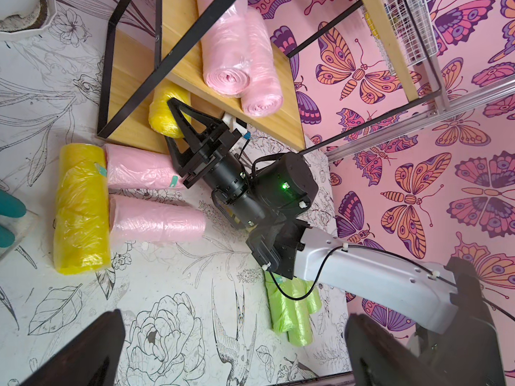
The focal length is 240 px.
The distance between the lens and the yellow roll at (80, 242) is 25.9 centimeters.
Projected onto the approach axis, the distance from the fingertips to the labelled pink roll at (138, 168) comes to 25.1 centimeters.
The approach-axis offset between the TCP and the pale pink roll at (261, 98) is 25.3 centimeters.
In the photo, the labelled pink roll at (138, 168) is found to the left of the gripper.
